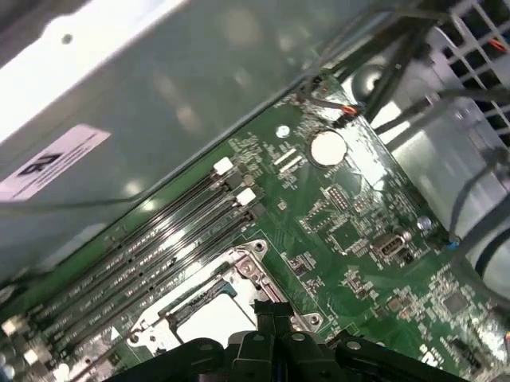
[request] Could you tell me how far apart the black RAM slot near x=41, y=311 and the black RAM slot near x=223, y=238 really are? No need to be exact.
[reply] Around 12 cm
